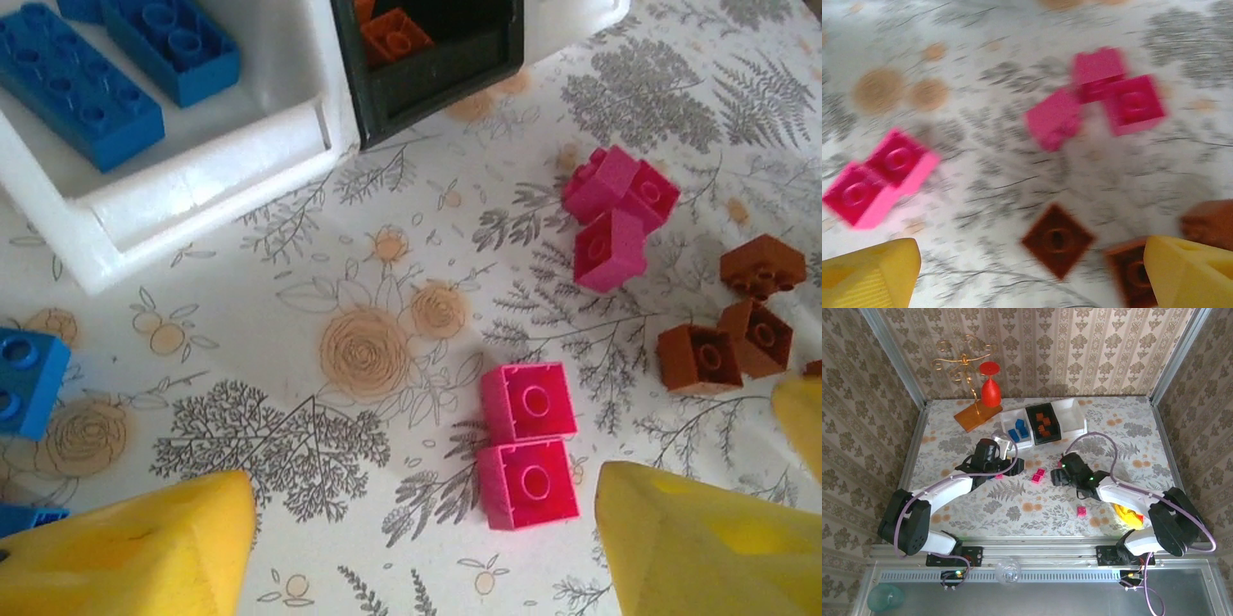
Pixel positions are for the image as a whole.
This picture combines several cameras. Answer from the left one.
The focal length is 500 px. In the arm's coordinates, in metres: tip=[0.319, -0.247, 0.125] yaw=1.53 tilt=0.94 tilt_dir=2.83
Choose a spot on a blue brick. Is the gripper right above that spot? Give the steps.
Blue brick: at (26, 378)
Spot straight below the gripper: (324, 517)
Gap right in the picture ≈ -0.100 m
Gap up in the picture ≈ 0.037 m
Picture right, in the arm's axes = (cos(yaw), sin(yaw)) = (cos(1.53), sin(1.53)) = (0.041, 0.999)
Picture up, in the arm's axes = (-sin(yaw), cos(yaw)) = (-0.999, 0.041)
Move = gap right × picture right + gap up × picture up = -0.100 × (0.041, 0.999) + 0.037 × (-0.999, 0.041) = (-0.041, -0.098) m
Goal = tip + move = (0.319, -0.247) + (-0.041, -0.098) = (0.278, -0.345) m
Distance to move = √((-0.041)² + (-0.098)²) = 0.106 m
Lined up (within 0.02 m)? 0.106 ≥ 0.02, so no
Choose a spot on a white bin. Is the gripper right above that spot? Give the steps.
White bin: at (206, 167)
Spot straight below the gripper: (324, 517)
Gap right in the picture ≈ -0.059 m
Gap up in the picture ≈ 0.111 m
Picture right, in the arm's axes = (cos(yaw), sin(yaw)) = (cos(1.53), sin(1.53)) = (0.041, 0.999)
Picture up, in the arm's axes = (-sin(yaw), cos(yaw)) = (-0.999, 0.041)
Move = gap right × picture right + gap up × picture up = -0.059 × (0.041, 0.999) + 0.111 × (-0.999, 0.041) = (-0.113, -0.054) m
Goal = tip + move = (0.319, -0.247) + (-0.113, -0.054) = (0.206, -0.301) m
Distance to move = √((-0.113)² + (-0.054)²) = 0.125 m
Lined up (within 0.02 m)? 0.125 ≥ 0.02, so no
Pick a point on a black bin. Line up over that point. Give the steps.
Black bin: at (437, 77)
Spot straight below the gripper: (324, 517)
Gap right in the picture ≈ 0.031 m
Gap up in the picture ≈ 0.191 m
Picture right, in the arm's axes = (cos(yaw), sin(yaw)) = (cos(1.53), sin(1.53)) = (0.041, 0.999)
Picture up, in the arm's axes = (-sin(yaw), cos(yaw)) = (-0.999, 0.041)
Move = gap right × picture right + gap up × picture up = 0.031 × (0.041, 0.999) + 0.191 × (-0.999, 0.041) = (-0.190, 0.039) m
Goal = tip + move = (0.319, -0.247) + (-0.190, 0.039) = (0.129, -0.208) m
Distance to move = √((-0.190)² + 0.039²) = 0.194 m
Lined up to begin with (within 0.02 m)? 0.194 ≥ 0.02, so no
